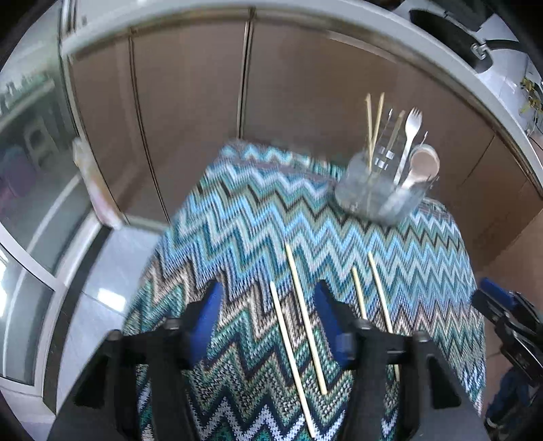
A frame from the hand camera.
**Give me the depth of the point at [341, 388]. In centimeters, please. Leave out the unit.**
17.2

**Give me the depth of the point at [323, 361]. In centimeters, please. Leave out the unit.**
19.2

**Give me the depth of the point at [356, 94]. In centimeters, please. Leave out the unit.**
28.6

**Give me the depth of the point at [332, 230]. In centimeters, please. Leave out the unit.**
30.2

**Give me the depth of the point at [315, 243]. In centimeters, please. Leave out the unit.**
28.4

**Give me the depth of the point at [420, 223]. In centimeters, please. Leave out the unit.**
34.6

